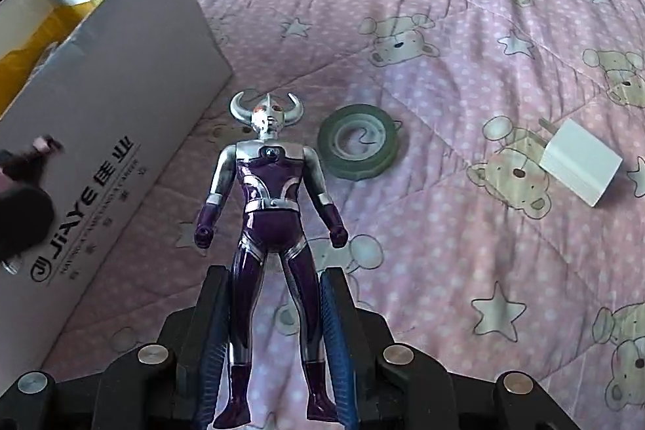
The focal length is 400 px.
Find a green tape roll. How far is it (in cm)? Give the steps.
Pixel: (360, 139)
Edges: (316, 142), (398, 142)
Size in the image = 398 − 316 = 82 px
Physical size ≈ 4.8 cm
Distance = focal length × physical size ÷ size in the image = 400 × 4.8 ÷ 82 = 23.4 cm
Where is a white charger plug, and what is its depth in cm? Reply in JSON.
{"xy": [579, 166], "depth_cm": 16.6}
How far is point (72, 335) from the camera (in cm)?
22.5
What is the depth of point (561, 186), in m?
0.182
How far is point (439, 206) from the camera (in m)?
0.202
